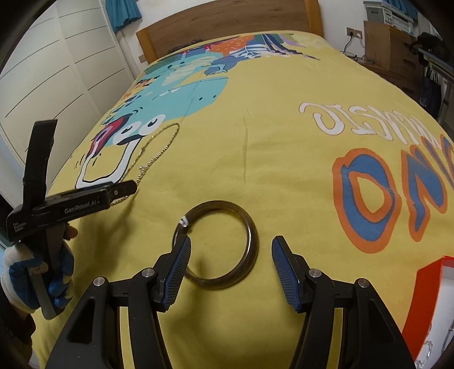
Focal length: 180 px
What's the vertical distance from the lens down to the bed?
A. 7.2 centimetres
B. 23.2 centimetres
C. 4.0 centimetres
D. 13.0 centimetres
D. 13.0 centimetres
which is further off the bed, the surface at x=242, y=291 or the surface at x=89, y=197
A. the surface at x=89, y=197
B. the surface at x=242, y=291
A. the surface at x=89, y=197
